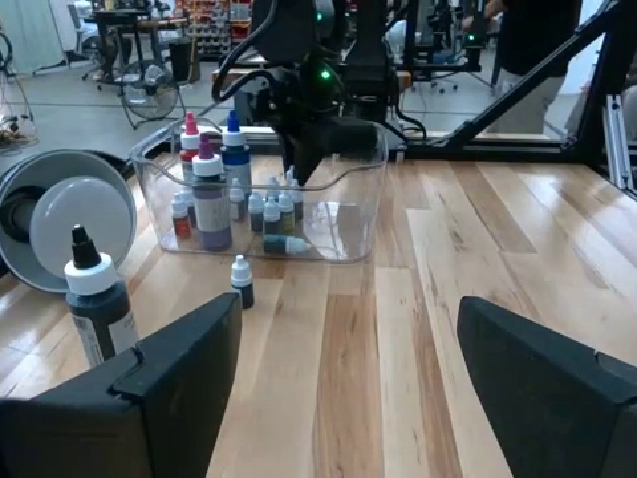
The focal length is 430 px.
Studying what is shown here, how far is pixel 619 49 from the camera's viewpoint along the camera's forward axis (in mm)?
628

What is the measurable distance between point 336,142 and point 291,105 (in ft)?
0.20

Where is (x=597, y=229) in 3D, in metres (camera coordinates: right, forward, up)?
(0.332, 0.506, 0.012)

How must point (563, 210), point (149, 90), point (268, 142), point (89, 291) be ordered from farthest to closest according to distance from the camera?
point (149, 90) → point (268, 142) → point (563, 210) → point (89, 291)

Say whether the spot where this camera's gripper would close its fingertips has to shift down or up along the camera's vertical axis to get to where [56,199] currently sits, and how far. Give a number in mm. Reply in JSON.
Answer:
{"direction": "up", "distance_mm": 53}

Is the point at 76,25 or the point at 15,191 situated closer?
the point at 15,191

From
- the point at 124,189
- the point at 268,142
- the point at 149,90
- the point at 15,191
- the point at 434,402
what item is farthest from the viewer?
the point at 149,90

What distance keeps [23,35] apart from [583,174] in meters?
5.78

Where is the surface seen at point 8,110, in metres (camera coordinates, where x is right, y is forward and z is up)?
(-3.201, 4.402, 1.321)

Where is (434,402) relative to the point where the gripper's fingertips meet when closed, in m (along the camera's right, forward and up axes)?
(0.067, 0.175, -0.089)

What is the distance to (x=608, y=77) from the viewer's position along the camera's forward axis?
64.6 centimetres

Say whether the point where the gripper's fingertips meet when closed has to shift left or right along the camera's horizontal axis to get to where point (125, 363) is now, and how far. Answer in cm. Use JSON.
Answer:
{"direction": "left", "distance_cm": 4.1}

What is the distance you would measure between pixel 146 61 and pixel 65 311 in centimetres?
490.4

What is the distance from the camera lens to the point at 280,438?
26.1cm

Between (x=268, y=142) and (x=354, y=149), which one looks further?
(x=268, y=142)

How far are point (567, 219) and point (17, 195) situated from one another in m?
0.58

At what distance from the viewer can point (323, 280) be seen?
413 millimetres

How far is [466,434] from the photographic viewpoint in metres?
0.26

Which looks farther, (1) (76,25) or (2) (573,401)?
(1) (76,25)

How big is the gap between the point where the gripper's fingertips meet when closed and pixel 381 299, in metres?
0.28

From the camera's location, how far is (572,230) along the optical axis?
503 millimetres

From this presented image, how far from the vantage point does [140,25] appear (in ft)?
14.35

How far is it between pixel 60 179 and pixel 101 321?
181mm

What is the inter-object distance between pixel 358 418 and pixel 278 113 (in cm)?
29.6

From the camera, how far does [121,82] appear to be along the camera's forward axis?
466.2cm

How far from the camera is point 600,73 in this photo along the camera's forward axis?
0.65 metres

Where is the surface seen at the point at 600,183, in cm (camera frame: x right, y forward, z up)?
(42.0, 63.5, 8.2)
